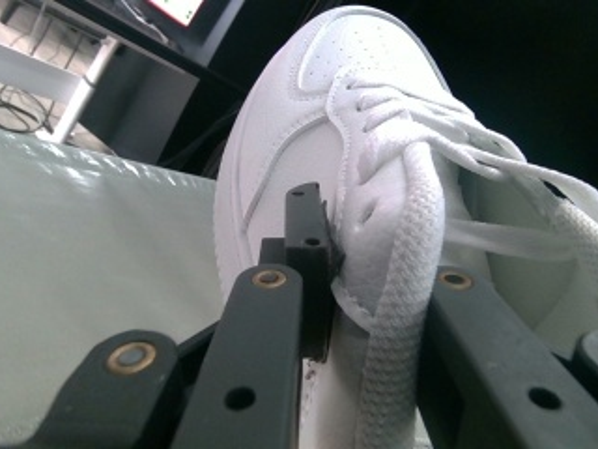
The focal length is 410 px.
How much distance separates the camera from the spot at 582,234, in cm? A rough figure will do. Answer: ~9 centimeters
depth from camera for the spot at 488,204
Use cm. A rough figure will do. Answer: ~12 centimeters
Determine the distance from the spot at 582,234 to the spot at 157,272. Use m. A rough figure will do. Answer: ~0.29 meters
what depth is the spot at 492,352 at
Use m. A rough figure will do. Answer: ~0.06 meters
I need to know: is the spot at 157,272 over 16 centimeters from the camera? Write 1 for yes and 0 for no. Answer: 1
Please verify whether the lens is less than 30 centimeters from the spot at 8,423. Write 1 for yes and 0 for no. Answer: 1
